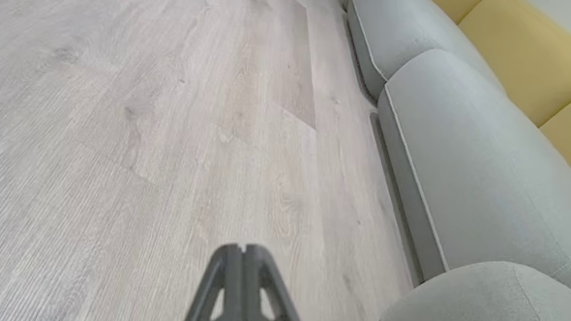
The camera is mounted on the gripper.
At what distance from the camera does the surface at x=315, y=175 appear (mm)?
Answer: Approximately 1240mm
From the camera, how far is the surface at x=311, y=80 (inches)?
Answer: Approximately 68.0in
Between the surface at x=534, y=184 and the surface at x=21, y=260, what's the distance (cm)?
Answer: Approximately 103.0cm
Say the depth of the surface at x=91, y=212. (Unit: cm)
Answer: Approximately 69.2cm
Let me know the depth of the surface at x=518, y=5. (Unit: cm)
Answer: Approximately 255.0cm
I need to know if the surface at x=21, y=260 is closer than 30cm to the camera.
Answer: No
